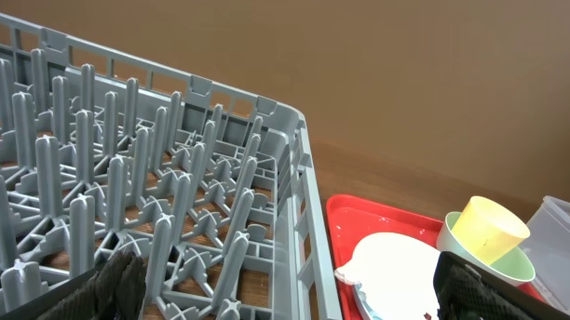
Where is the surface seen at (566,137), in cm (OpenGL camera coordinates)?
(61.6, 5.0, -64.3)

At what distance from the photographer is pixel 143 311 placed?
226mm

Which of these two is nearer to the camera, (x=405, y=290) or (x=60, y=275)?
(x=60, y=275)

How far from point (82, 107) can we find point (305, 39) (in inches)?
14.34

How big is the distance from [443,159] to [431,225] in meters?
0.26

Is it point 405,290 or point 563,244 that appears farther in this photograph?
point 563,244

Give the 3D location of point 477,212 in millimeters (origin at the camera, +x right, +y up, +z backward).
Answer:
(246, -67, -379)

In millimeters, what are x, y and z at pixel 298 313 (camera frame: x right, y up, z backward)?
(10, -108, -211)

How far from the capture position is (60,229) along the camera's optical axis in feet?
0.79

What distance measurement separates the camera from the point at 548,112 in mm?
615

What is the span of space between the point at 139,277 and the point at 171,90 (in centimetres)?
37.3

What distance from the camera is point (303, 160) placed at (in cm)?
33.0

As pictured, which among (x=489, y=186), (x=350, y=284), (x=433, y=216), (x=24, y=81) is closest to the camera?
(x=350, y=284)

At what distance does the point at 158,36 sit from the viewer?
0.53m

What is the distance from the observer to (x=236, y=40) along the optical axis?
54.0 cm

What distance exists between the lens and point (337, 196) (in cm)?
43.8

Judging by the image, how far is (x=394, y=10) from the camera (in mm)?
519

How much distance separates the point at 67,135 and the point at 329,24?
0.43 m

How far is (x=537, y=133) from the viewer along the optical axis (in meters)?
0.64

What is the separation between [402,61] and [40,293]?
0.59m

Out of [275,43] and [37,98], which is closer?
[37,98]

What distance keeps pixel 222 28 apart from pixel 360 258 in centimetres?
43.7

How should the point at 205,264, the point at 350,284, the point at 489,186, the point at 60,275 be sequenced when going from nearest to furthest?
the point at 60,275 → the point at 205,264 → the point at 350,284 → the point at 489,186
